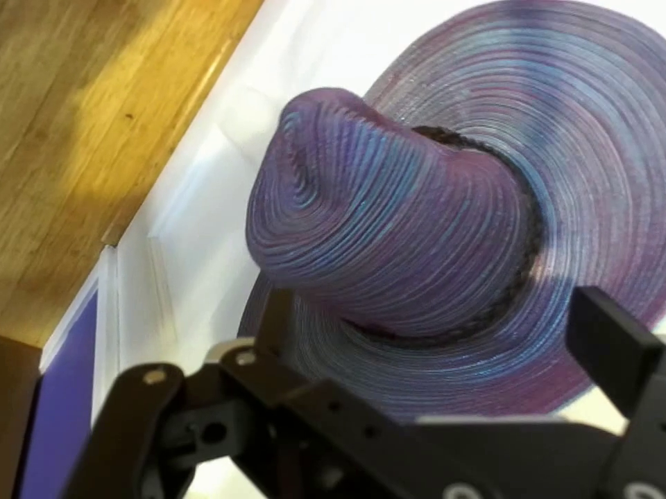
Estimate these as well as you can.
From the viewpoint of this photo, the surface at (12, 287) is 53.8 inches away.
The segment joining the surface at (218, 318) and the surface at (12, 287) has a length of 38.4 inches.
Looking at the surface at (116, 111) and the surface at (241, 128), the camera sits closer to the surface at (241, 128).
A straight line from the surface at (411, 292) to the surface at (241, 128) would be 32.5 inches long.
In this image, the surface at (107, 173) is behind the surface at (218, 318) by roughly 26.5 inches.
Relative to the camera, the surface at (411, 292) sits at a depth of 10.8 inches.
